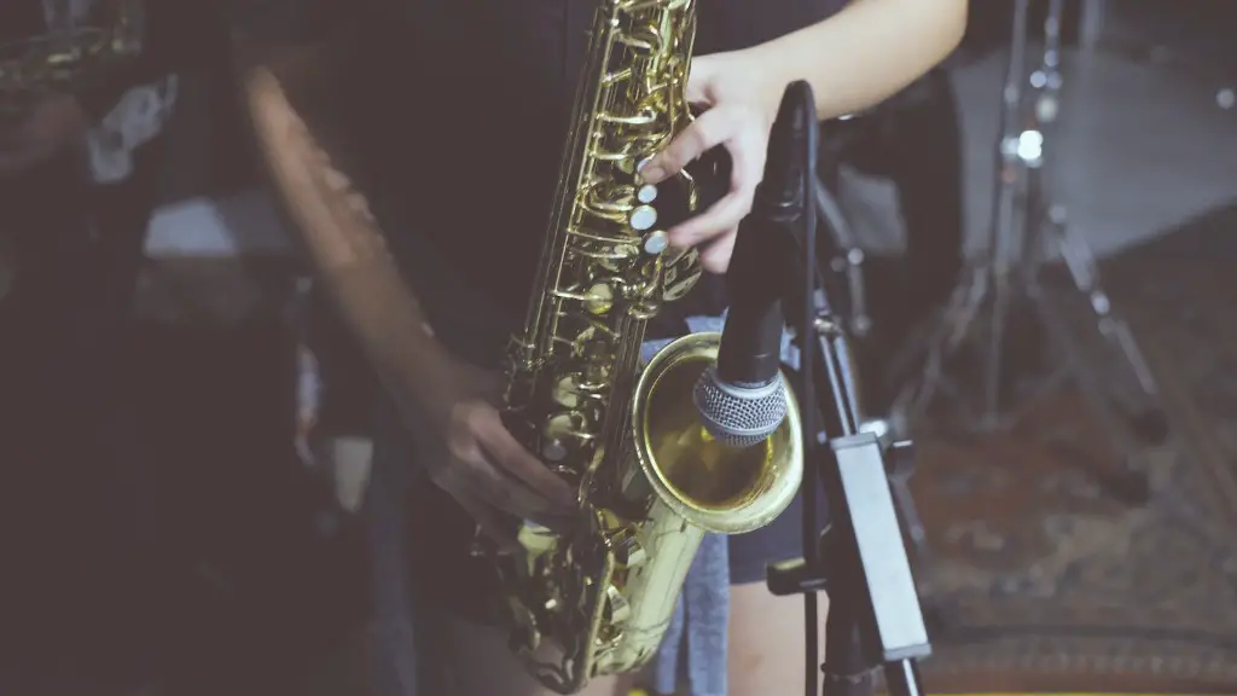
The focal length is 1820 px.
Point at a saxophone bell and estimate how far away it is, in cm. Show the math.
Pixel: (704, 456)
Opposite edges: (648, 366), (768, 523)
Apparent span = sqrt((768 - 648)**2 + (523 - 366)**2) = 198 px
Actual span ~ 11.8 cm
Distance = focal length * actual span / apparent span = 1820 * 11.8 / 198 = 108.5 cm
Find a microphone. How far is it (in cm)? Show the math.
Pixel: (760, 288)
Opposite edges: (730, 446), (800, 82)
Apparent span = sqrt((800 - 730)**2 + (446 - 82)**2) = 371 px
Actual span ~ 18.2 cm
Distance = focal length * actual span / apparent span = 1820 * 18.2 / 371 = 89.3 cm
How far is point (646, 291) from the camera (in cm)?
109.0
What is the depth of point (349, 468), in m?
1.41
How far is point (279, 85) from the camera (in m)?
1.10
